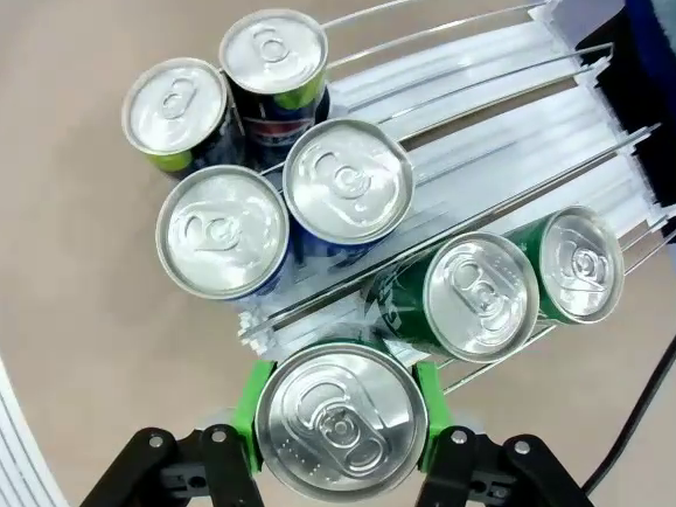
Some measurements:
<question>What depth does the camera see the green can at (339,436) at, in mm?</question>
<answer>Around 109 mm</answer>
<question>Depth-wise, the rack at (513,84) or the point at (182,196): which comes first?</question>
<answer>The point at (182,196)</answer>
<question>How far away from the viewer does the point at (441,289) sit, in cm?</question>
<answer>Around 15.7 cm</answer>
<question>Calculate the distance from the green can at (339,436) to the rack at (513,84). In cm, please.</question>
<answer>Around 32.8 cm</answer>
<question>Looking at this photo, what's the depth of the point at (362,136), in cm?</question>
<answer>Around 16.6 cm</answer>
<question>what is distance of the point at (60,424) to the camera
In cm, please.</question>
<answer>Around 26.8 cm</answer>
